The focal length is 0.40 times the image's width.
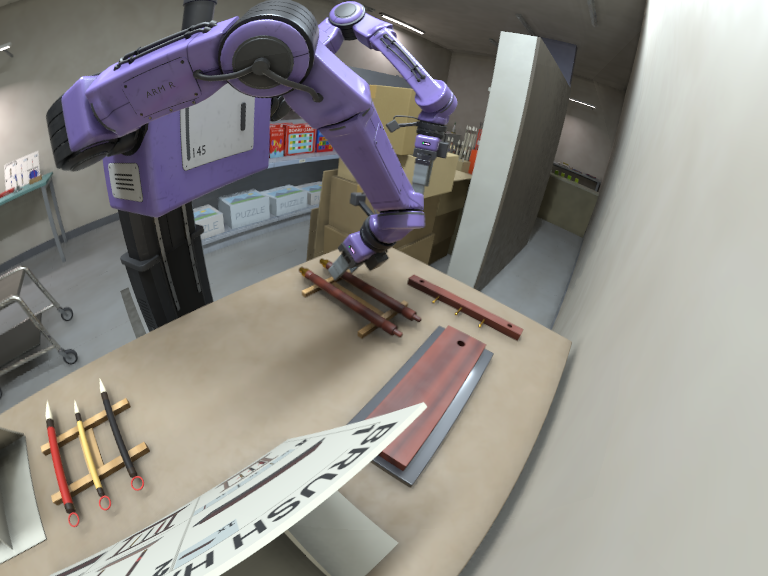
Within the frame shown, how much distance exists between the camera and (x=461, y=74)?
5665mm

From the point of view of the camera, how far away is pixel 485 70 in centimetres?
529.6

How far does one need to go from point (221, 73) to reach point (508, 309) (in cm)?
69.5

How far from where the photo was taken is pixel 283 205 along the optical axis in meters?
2.55

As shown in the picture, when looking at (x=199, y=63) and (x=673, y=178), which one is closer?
(x=199, y=63)

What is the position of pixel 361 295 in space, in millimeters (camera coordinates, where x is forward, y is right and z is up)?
(653, -48, -16)

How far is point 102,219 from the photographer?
2324 millimetres

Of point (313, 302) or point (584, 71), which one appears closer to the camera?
point (313, 302)

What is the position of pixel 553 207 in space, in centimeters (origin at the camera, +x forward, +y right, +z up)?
(394.7, 248.0, 117.8)

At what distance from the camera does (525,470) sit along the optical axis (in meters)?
0.39

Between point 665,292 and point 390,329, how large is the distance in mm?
421

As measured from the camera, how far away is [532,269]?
104.43 inches

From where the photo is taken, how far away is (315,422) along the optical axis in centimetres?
39.4

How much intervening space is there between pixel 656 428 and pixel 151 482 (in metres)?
0.51

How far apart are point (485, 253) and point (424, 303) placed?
4.563 ft

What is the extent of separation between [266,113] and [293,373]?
530 mm

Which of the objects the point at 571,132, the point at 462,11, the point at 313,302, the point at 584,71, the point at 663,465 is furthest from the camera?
the point at 571,132

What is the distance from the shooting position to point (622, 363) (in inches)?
10.10

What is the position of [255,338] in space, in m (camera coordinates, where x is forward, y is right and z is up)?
(0.506, -0.226, -0.089)

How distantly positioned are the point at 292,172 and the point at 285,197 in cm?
59.3

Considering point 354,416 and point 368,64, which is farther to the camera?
point 368,64

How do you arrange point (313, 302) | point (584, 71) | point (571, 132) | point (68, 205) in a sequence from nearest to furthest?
1. point (313, 302)
2. point (68, 205)
3. point (584, 71)
4. point (571, 132)

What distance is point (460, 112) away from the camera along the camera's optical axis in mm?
6111
